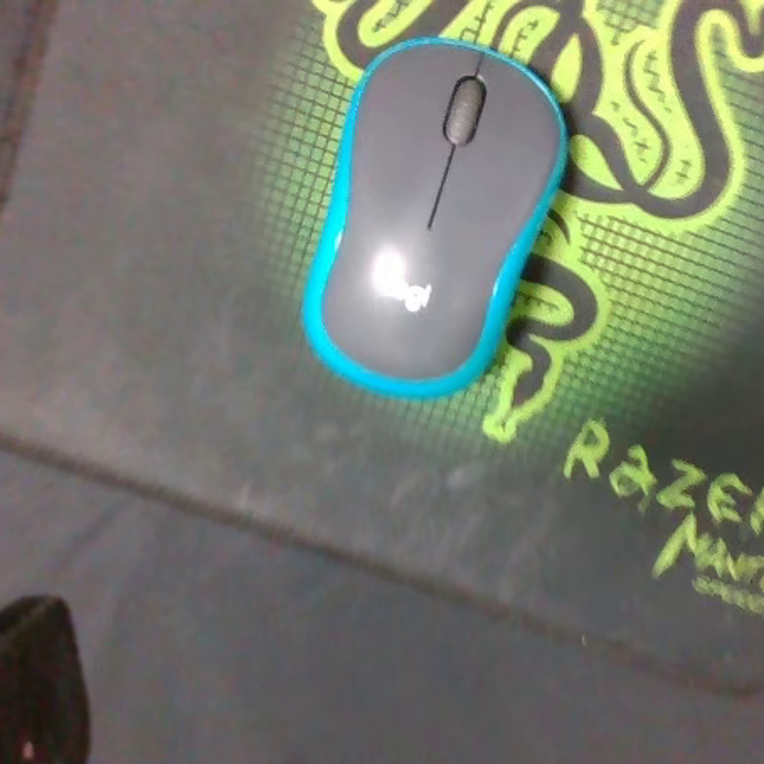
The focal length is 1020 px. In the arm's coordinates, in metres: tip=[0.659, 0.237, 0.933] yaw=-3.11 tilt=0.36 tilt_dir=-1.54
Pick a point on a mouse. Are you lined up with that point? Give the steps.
Mouse: at (455, 142)
Going straight down, the gripper lands at: (469, 489)
Gap right in the image ≈ -0.003 m
Gap up in the image ≈ 0.085 m
Image right, in the arm's axes = (cos(yaw), sin(yaw)) = (cos(-3.11), sin(-3.11)) = (-1.000, -0.032)
Image up, in the arm's axes = (-sin(yaw), cos(yaw)) = (0.032, -1.000)
Move = gap right · image right + gap up · image up = -0.003 · (-1.000, -0.032) + 0.085 · (0.032, -1.000) = (0.006, -0.085) m
New position = tip + move = (0.659, 0.237) + (0.006, -0.085) = (0.665, 0.152) m
Length of the move = √(0.006² + (-0.085)²) = 0.085 m
Lined up (within 0.02 m)? 0.085 ≥ 0.02, so no
